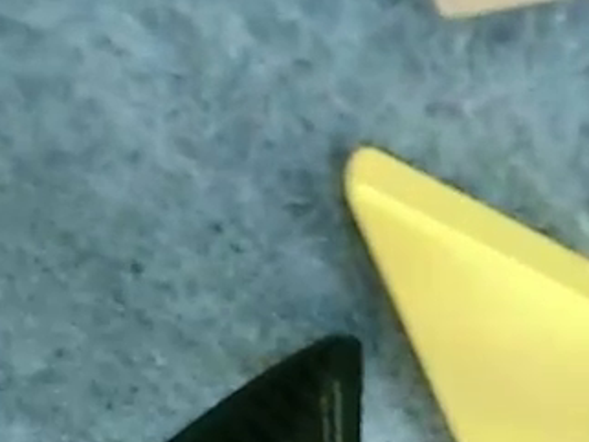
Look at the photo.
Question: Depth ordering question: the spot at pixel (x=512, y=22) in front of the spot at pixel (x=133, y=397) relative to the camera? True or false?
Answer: True

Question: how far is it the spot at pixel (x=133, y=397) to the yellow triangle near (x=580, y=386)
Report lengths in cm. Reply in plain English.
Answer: Straight-line distance, the spot at pixel (x=133, y=397) to the yellow triangle near (x=580, y=386): 6.8 centimetres.

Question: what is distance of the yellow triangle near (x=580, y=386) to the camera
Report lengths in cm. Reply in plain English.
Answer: As far as I can tell, the yellow triangle near (x=580, y=386) is 10.0 centimetres from the camera.

